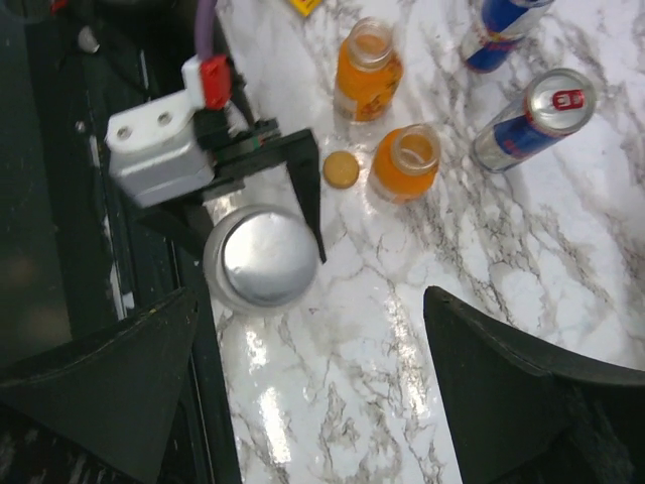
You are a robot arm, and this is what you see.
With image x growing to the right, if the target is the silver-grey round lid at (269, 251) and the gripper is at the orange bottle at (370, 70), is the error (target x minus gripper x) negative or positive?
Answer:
Negative
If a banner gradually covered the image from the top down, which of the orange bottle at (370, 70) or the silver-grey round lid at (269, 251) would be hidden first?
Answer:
The orange bottle
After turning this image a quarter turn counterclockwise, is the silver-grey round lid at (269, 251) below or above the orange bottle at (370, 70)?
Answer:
Below
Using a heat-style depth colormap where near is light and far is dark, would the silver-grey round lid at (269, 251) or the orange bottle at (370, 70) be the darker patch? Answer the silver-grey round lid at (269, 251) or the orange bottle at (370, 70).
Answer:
The orange bottle
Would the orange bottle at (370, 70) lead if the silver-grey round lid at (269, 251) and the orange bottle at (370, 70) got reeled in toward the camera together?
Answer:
No
